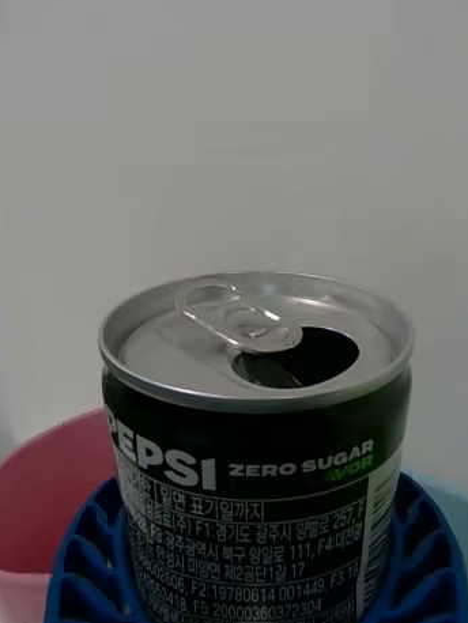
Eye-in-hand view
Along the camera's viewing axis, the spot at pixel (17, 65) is 420 mm out.
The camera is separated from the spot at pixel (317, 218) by 268 mm.
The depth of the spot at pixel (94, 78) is 355 mm.
